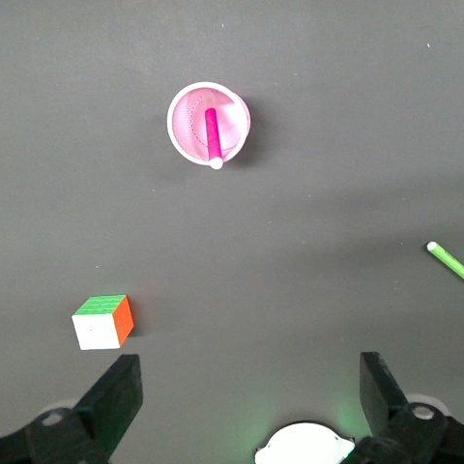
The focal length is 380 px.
<question>What translation, sideways and vertical only, points the jaws at the pink marker at column 216, row 159 in millimetres? Format: JSON Positive means right and up.</question>
<answer>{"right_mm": -56, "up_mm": 125}</answer>
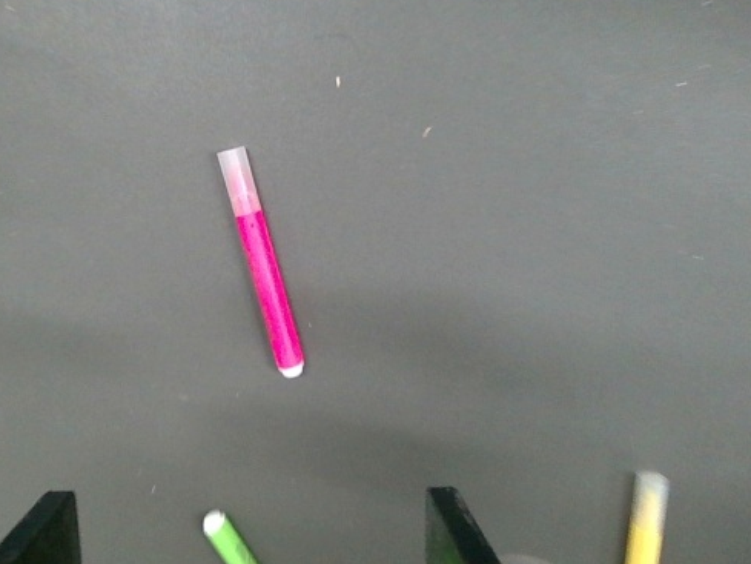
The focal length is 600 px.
<question>What translation, sideways and vertical only, points the jaws at the pink marker at column 234, row 162 in millimetres? Format: JSON Count right and up as positive.</question>
<answer>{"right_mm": -21, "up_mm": 124}</answer>
